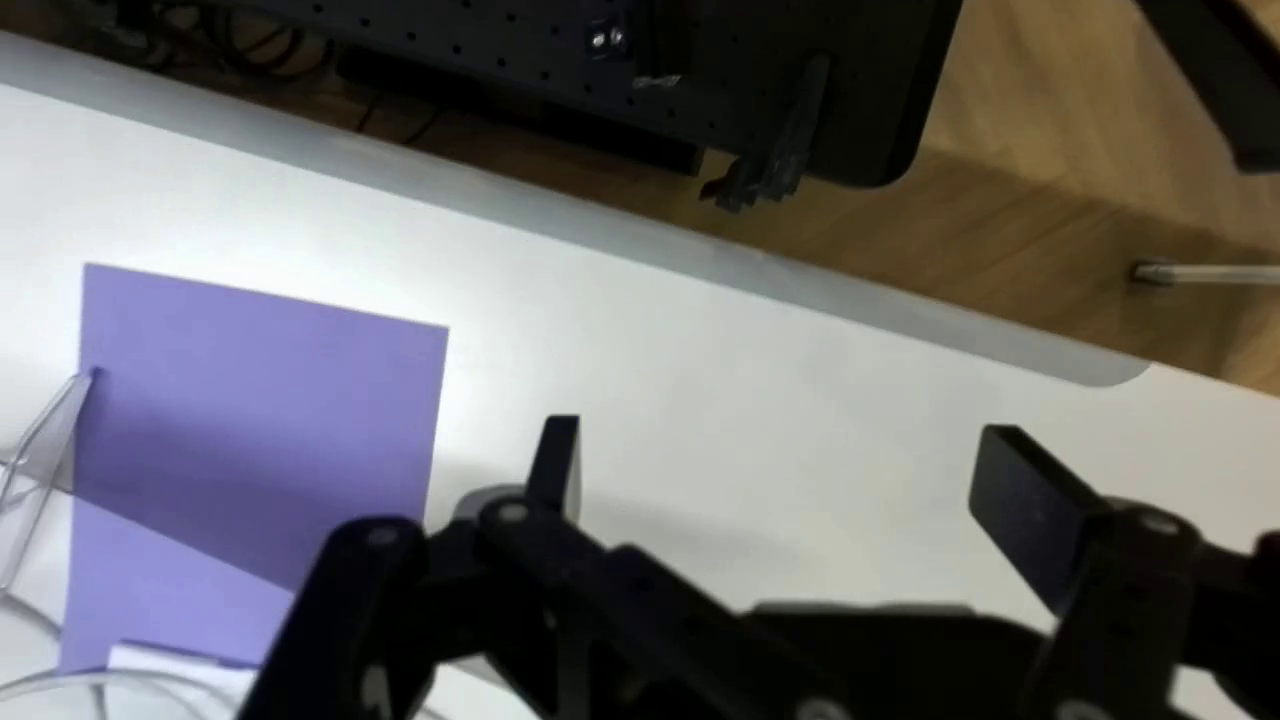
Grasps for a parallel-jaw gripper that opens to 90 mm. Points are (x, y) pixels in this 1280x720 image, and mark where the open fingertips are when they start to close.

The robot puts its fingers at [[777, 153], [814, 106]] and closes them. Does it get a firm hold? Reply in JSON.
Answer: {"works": false, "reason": "too_narrow"}

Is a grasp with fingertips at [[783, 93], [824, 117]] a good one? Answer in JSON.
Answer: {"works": true}

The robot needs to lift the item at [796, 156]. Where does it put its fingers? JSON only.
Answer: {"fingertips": [[770, 119], [821, 140]]}

